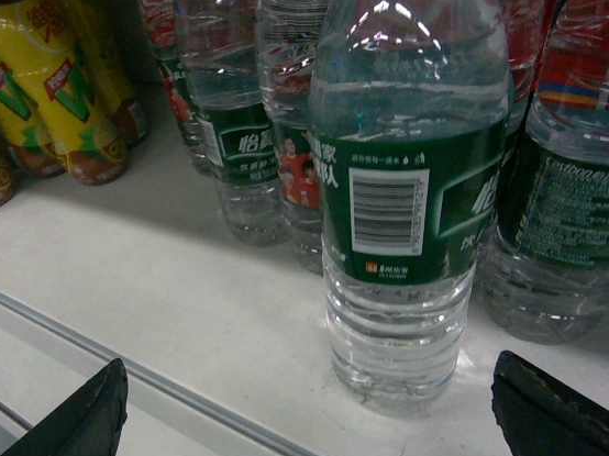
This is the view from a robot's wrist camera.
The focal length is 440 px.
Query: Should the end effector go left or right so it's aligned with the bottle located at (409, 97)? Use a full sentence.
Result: Aligning the TCP with the bottle located at (409, 97) requires a shift to the right.
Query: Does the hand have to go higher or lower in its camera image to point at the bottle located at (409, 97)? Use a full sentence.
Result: To point right at the bottle located at (409, 97), the image-frame shift for the gripper is up.
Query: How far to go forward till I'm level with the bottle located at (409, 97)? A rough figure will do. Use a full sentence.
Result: Moving straight along its axis, the tool tip reaches the level of the bottle located at (409, 97) after 5 centimetres.
